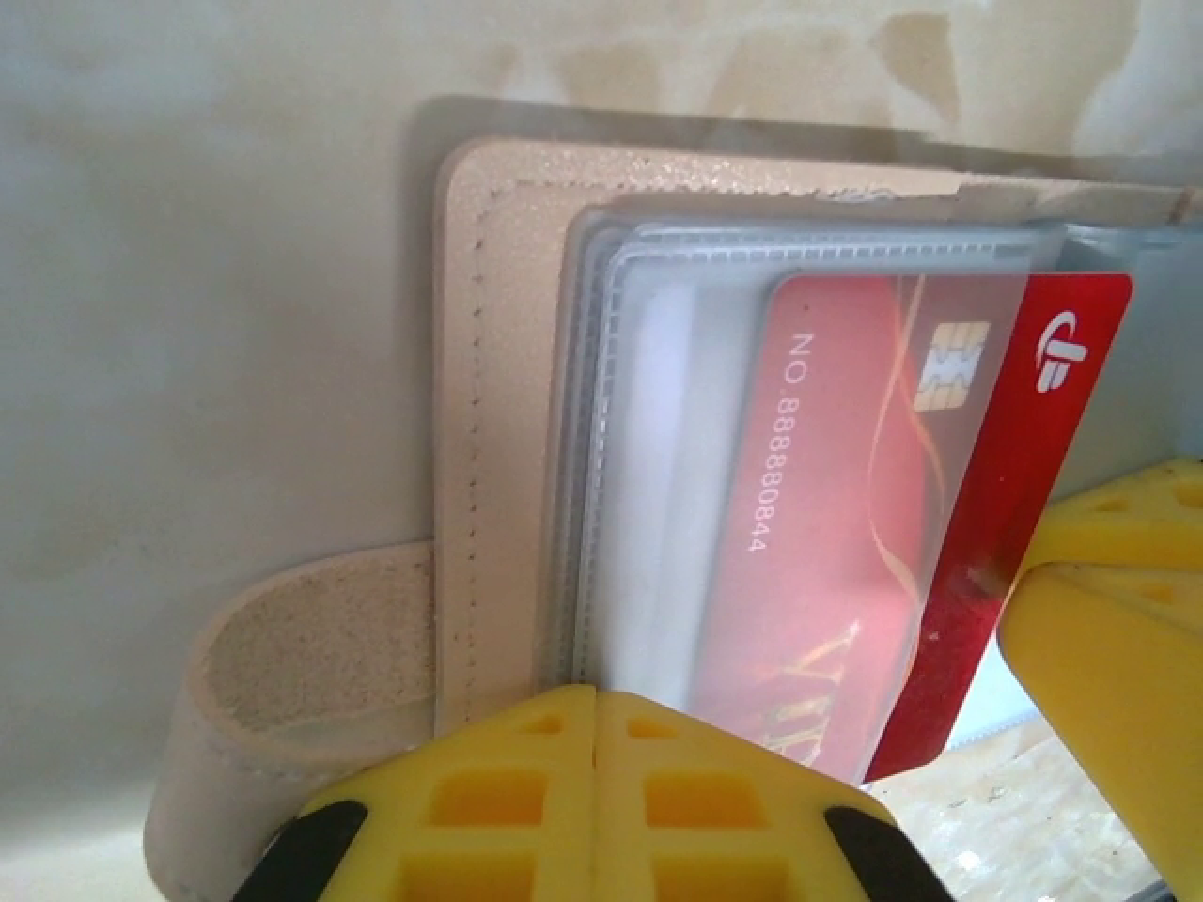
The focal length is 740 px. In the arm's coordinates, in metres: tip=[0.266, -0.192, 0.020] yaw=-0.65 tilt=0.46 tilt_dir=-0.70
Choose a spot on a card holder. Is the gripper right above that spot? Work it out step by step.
Card holder: pixel (495, 374)
Going straight down, the gripper lands at: (571, 688)
Error right in the image ≈ -0.009 m
Error up in the image ≈ 0.048 m
Image right, in the arm's axes = (cos(yaw), sin(yaw)) = (cos(-0.65), sin(-0.65)) = (0.796, -0.605)
Image up, in the arm's axes = (-sin(yaw), cos(yaw)) = (0.605, 0.796)
Move = error right × image right + error up × image up = -0.009 × (0.796, -0.605) + 0.048 × (0.605, 0.796) = (0.022, 0.044) m
Target = tip + move = (0.266, -0.192) + (0.022, 0.044) = (0.288, -0.148) m
Distance to move = √(0.022² + 0.044²) = 0.049 m
Lined up (within 0.02 m)? 0.049 ≥ 0.02, so no
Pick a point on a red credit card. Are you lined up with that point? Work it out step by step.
Red credit card: pixel (886, 510)
Going straight down, the gripper lands at: (571, 688)
Error right in the image ≈ 0.040 m
Error up in the image ≈ 0.024 m
Image right, in the arm's axes = (cos(yaw), sin(yaw)) = (cos(-0.65), sin(-0.65)) = (0.796, -0.605)
Image up, in the arm's axes = (-sin(yaw), cos(yaw)) = (0.605, 0.796)
Move = error right × image right + error up × image up = 0.040 × (0.796, -0.605) + 0.024 × (0.605, 0.796) = (0.046, -0.005) m
Target = tip + move = (0.266, -0.192) + (0.046, -0.005) = (0.312, -0.197) m
Distance to move = √(0.046² + (-0.005)²) = 0.046 m
Lined up (within 0.02 m)? 0.046 ≥ 0.02, so no
